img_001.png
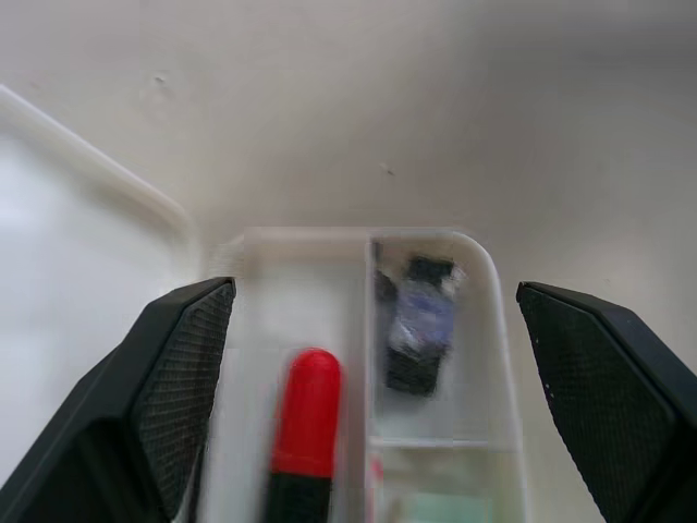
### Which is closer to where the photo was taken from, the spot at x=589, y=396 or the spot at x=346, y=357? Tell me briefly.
The spot at x=589, y=396 sits closer.

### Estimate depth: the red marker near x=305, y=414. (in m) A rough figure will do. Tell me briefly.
That's 0.13 metres.

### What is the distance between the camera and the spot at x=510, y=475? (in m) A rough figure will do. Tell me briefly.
About 0.12 metres from the camera.

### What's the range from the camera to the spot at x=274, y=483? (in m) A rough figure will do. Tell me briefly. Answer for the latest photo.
It's about 0.13 metres away.

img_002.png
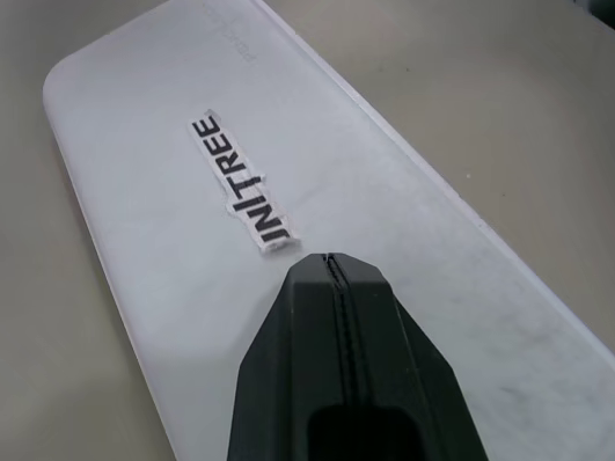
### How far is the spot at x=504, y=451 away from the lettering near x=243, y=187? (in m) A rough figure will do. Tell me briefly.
Straight line: 0.08 metres.

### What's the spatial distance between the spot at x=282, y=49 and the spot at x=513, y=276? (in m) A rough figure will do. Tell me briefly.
They're about 0.10 metres apart.

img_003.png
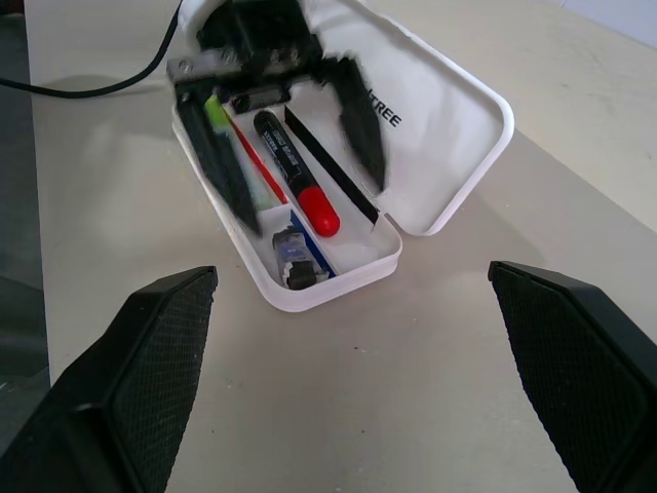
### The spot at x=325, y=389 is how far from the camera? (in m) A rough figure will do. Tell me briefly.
Its depth is about 0.20 metres.

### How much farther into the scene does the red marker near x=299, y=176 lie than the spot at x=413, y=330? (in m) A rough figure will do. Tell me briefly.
0.05 metres, approximately.

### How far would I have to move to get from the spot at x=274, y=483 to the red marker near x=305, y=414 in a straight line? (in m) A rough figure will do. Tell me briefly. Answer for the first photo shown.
roughly 0.02 metres

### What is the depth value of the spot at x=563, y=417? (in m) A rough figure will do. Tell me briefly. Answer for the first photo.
Roughly 0.08 metres.

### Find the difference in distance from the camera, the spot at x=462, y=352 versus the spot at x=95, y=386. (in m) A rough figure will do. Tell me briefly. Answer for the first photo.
0.08 metres farther.

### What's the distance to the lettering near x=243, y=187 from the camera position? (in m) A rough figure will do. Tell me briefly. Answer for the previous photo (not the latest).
Looks like 0.12 metres.

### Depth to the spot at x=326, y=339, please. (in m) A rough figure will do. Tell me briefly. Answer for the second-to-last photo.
Estimated at 0.06 metres.

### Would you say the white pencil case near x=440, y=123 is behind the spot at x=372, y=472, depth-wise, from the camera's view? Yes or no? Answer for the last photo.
Yes

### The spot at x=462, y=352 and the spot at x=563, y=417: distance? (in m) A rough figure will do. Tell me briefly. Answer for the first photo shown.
They're about 0.06 metres apart.

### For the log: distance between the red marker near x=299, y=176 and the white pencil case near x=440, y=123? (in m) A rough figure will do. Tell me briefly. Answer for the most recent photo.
Around 0.10 metres.

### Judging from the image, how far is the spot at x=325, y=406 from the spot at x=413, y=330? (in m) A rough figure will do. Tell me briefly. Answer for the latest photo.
It comes to 0.07 metres.

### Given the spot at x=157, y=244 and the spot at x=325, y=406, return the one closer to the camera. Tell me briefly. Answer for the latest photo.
The spot at x=325, y=406 is nearer the lens.

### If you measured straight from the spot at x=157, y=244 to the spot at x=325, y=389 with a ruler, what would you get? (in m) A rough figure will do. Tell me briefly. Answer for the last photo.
Estimated: 0.13 metres.

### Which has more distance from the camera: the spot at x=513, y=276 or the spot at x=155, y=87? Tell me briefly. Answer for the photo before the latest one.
The spot at x=155, y=87 lies farther out.

